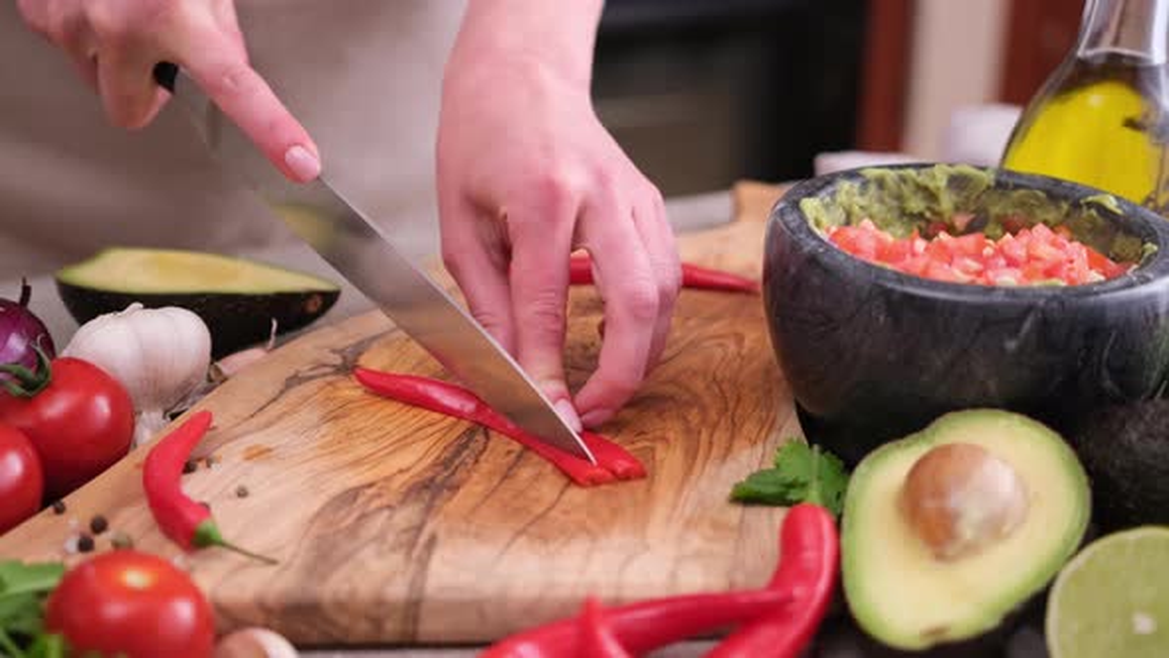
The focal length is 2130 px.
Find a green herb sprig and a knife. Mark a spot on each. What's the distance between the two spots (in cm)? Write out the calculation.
Green herb sprig: at (797, 478), depth ≈ 65.9 cm
Knife: at (377, 272), depth ≈ 71.1 cm
Gap across the image ≈ 15.0 cm
Depth gap = 71.1 - 65.9 = 5.2 cm
Distance = √(gap across the image² + depth gap²) = √(15.0² + 5.2²) = 15.9 cm
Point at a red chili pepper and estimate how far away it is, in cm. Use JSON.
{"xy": [500, 423], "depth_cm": 70.5}
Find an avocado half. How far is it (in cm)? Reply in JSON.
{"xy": [199, 292], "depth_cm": 79.5}
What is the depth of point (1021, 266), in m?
0.682
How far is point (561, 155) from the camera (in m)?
0.721
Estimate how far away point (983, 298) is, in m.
0.640
